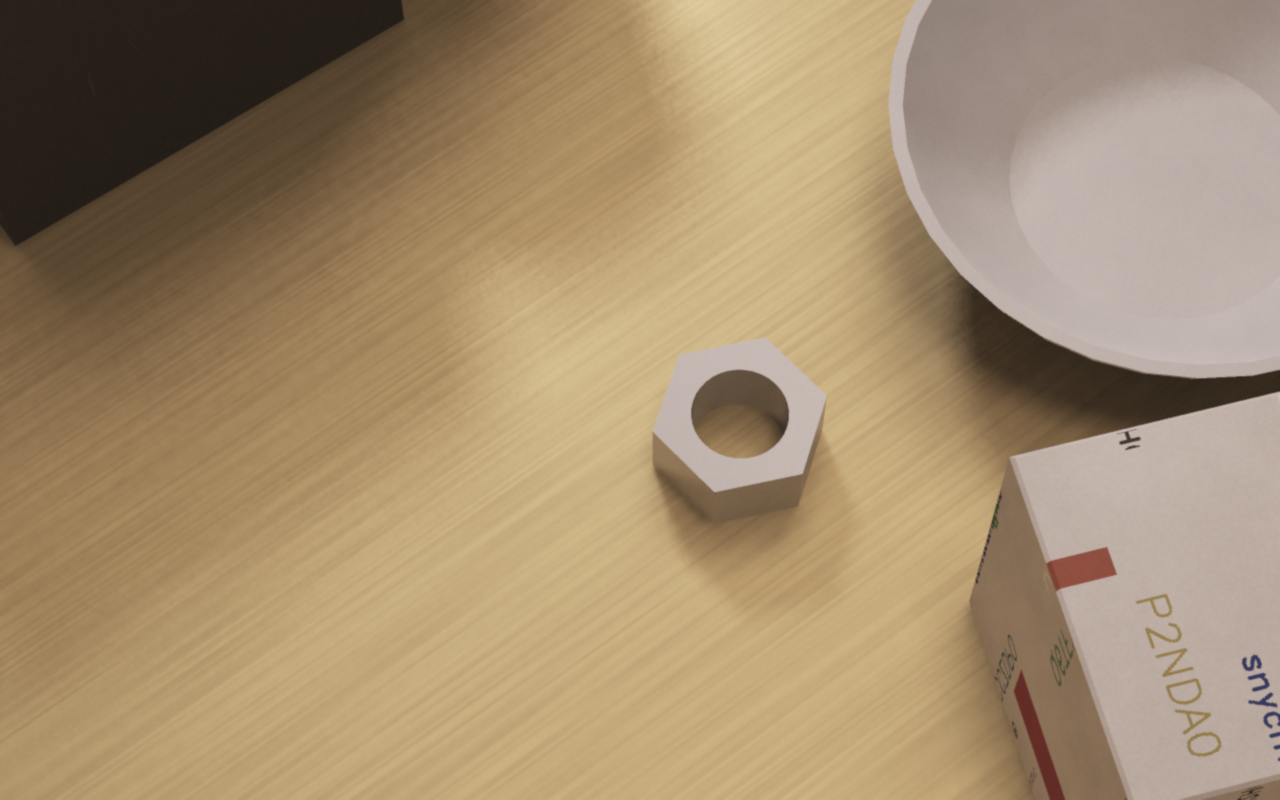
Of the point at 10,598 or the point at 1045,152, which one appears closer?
the point at 10,598

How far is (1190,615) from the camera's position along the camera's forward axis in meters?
0.51

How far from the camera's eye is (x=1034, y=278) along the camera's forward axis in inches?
24.28

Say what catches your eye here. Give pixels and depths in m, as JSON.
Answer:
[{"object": "nut", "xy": [747, 385], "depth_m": 0.604}]

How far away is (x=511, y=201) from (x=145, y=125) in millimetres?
81

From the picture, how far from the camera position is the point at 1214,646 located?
0.51 metres

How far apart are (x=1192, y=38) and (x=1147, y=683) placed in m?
0.19

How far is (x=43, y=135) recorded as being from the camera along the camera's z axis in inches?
23.71

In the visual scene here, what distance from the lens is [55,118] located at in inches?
23.63

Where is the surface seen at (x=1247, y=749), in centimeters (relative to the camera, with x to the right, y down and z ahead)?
(10.6, 6.1, 50.2)

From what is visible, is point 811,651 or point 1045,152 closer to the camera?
point 811,651

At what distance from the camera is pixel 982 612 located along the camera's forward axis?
1.910 ft

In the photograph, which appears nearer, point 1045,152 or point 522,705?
point 522,705

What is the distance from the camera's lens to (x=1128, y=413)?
0.61 meters

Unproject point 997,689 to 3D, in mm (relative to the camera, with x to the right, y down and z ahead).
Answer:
(73, 59, 585)

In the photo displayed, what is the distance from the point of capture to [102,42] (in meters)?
0.59

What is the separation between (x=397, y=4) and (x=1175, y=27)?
0.573 feet

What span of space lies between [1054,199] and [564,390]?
0.12 meters
